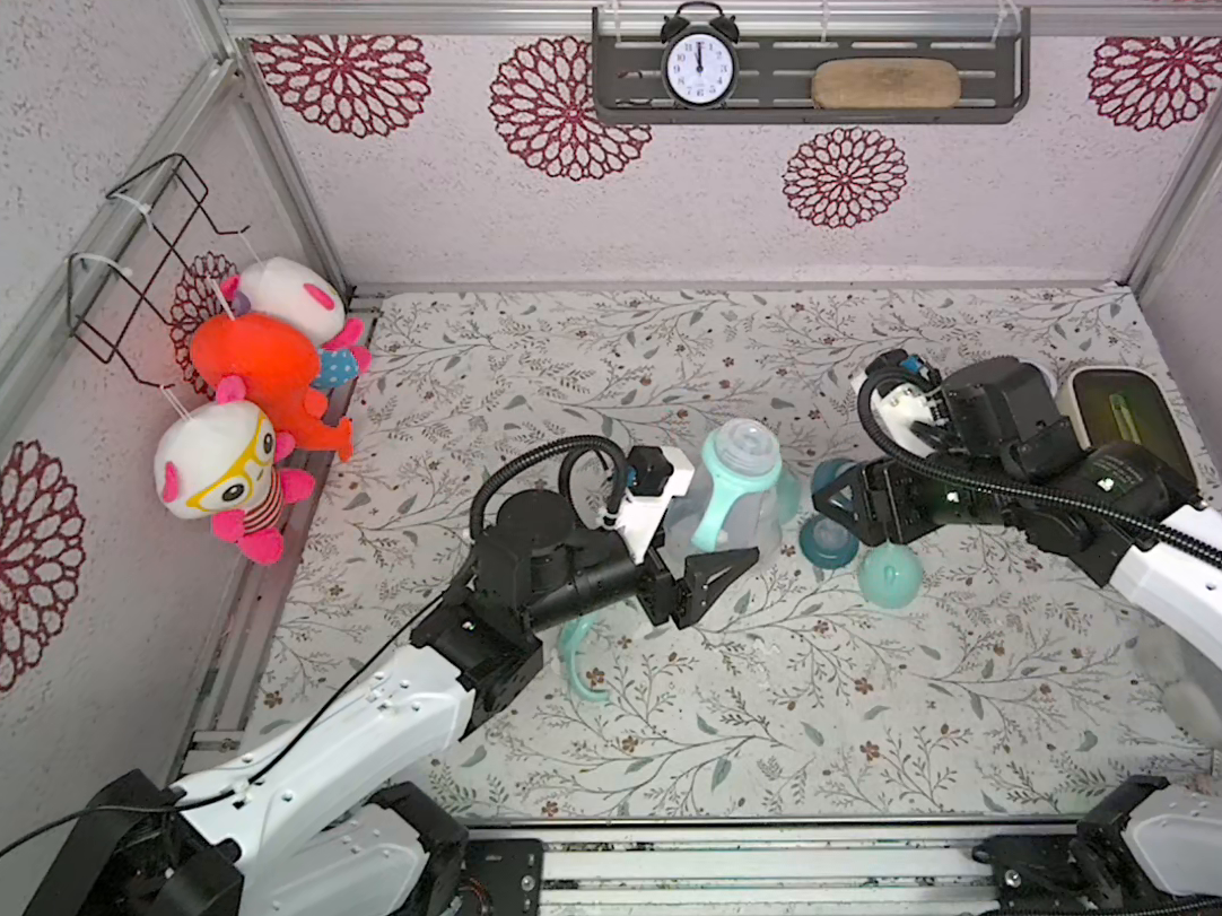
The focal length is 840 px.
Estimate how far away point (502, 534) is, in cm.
59.8
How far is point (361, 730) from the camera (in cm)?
51.5
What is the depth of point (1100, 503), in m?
0.51
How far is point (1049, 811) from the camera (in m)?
0.80
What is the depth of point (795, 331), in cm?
119.1
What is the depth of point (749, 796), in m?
0.81
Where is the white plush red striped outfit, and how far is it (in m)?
(223, 458), 0.823 m
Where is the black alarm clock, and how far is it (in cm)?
(700, 58), 91.2 cm
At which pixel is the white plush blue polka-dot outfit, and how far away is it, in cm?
(289, 293), 95.5 cm
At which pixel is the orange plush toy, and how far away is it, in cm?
(271, 355), 90.8 cm
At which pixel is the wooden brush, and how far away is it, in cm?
(836, 84), 92.2 cm
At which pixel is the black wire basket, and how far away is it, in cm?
(124, 295), 77.1 cm
